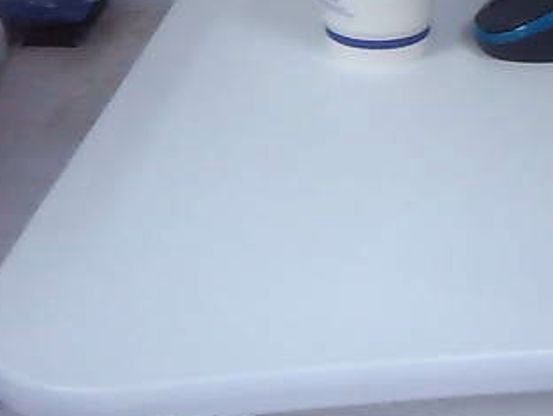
From the camera, how far is the tabletop at (335, 240)? Round it. -> 0.28 metres
